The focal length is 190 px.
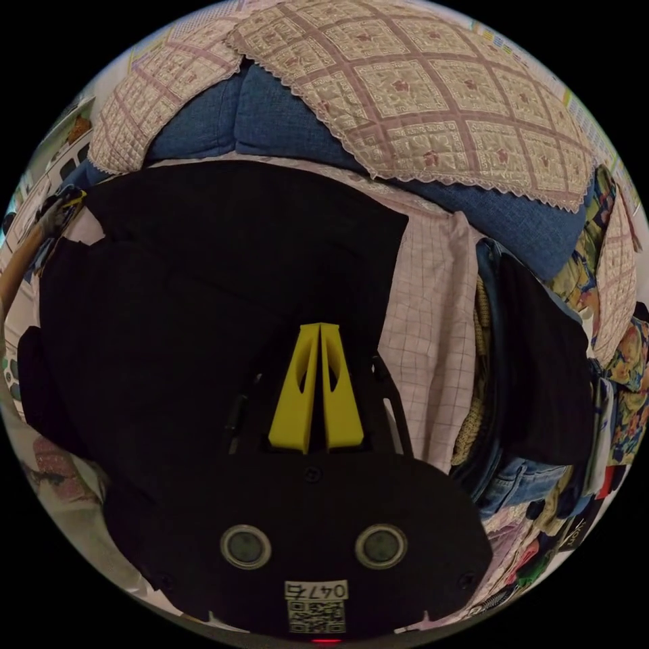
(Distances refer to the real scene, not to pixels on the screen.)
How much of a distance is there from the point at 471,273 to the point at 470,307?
2.09 inches

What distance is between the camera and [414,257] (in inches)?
9.81

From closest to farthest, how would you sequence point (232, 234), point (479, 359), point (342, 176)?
point (479, 359), point (232, 234), point (342, 176)

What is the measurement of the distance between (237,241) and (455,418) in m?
0.306

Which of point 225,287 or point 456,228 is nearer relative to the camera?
point 225,287

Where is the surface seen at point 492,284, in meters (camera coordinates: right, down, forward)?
(0.216, -0.056, 0.186)

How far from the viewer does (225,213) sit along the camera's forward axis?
0.213 m

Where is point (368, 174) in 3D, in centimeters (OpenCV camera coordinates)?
(8.8, -32.4, 31.7)

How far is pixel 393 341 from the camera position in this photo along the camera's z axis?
0.197 m

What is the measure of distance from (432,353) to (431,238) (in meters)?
0.199

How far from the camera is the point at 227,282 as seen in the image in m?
0.183

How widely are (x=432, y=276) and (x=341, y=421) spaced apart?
9.83 inches

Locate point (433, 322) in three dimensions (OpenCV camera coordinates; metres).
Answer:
(0.133, -0.007, 0.213)

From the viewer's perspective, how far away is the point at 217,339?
0.164m

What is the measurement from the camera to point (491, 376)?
6.26 inches

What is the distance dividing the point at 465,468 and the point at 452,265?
0.871 ft

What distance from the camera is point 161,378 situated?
141mm

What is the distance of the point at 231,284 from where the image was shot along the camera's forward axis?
0.183 meters

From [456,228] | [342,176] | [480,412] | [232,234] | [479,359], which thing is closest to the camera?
[480,412]

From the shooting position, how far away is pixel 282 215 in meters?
0.224

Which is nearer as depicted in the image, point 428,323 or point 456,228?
point 428,323
